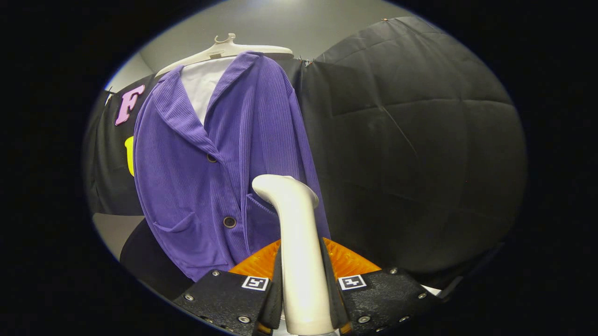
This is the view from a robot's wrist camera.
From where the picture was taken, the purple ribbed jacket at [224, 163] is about 0.21m away.
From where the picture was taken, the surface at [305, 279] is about 0.08m away.
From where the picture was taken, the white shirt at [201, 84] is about 0.20m away.
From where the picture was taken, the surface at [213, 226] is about 0.22m away.
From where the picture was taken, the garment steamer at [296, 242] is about 0.11m away.
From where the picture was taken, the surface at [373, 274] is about 0.06m away.
